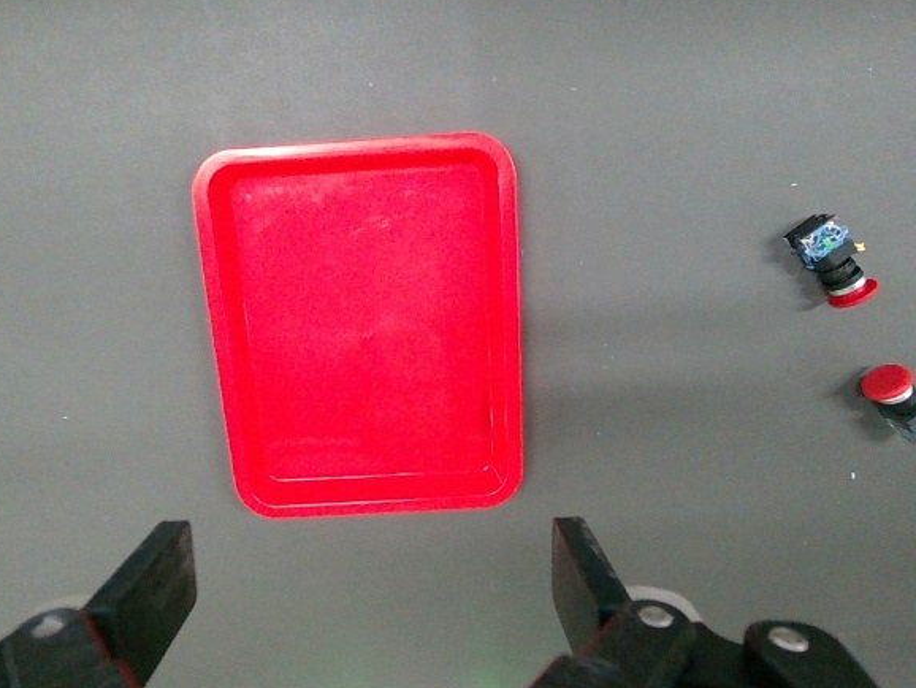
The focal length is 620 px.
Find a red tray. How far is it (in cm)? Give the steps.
Pixel: (358, 327)
Endpoints: (351, 141), (378, 512)
Size in the image = sqrt((378 - 351)^2 + (512 - 141)^2) = 372 px
True size ≈ 33.6 cm
Distance from the camera = focal length * true size / size in the image = 620 * 33.6 / 372 = 56.0 cm
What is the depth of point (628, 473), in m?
0.590
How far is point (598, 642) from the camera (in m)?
0.100
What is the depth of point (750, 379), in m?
0.566
